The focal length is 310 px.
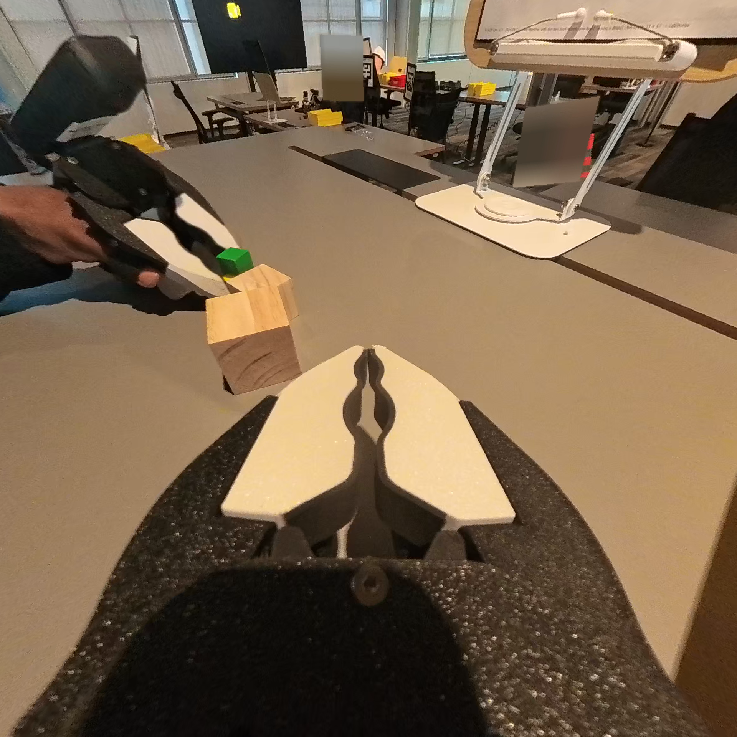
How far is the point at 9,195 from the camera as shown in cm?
24.2

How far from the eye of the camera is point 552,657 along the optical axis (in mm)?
42

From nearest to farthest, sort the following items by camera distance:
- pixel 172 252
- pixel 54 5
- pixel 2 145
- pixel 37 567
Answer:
pixel 37 567
pixel 172 252
pixel 2 145
pixel 54 5

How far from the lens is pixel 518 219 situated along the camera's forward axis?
1.325ft

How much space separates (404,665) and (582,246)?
1.482 ft

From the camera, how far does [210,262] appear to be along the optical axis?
1.029ft

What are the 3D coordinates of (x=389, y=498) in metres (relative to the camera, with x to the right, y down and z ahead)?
(0.005, 0.030, 0.070)

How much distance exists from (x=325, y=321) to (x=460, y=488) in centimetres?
23.1

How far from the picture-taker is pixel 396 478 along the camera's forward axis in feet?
0.229

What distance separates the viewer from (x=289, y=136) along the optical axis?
77.1cm

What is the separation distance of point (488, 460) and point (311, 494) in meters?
0.042

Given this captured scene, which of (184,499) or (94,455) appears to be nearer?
(184,499)

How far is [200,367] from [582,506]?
27.2 cm

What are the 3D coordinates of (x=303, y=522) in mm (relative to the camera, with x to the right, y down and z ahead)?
(-14, 33, 66)

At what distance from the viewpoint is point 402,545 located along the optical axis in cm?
15.8

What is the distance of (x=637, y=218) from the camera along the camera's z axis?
1.490 m

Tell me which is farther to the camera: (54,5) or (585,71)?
(54,5)

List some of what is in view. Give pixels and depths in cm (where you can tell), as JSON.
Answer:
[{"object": "black mat", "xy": [379, 167], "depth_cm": 58.7}, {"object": "large cube", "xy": [251, 339], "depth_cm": 19.6}, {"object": "grey table", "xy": [438, 303], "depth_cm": 29.7}, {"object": "medium cube", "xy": [271, 285]}, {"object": "white lamp stand", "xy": [514, 227], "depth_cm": 39.9}]
